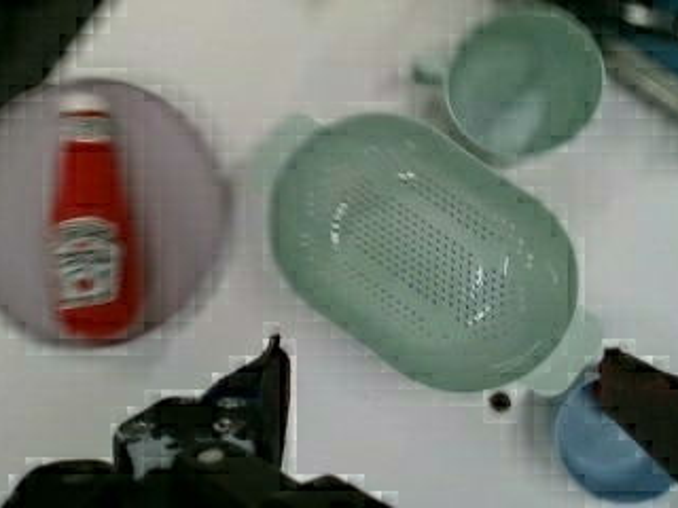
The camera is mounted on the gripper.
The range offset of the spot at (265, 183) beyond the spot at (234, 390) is 45 centimetres.
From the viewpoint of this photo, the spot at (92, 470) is 10 centimetres away.
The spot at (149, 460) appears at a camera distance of 10 centimetres.
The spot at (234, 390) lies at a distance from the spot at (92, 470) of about 4 centimetres.
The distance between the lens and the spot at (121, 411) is 57 centimetres.
